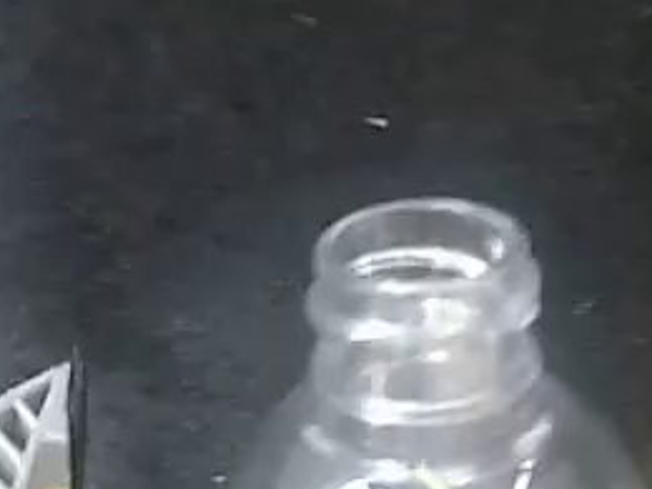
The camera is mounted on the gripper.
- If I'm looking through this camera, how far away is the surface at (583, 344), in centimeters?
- 12.7cm.
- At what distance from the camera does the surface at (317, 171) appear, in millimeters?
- 118mm.
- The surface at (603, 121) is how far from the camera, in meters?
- 0.117m.
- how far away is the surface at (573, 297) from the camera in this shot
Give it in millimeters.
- 125mm.
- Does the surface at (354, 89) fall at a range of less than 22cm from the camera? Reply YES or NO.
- YES.
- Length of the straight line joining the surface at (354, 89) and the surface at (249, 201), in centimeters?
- 1.6cm.
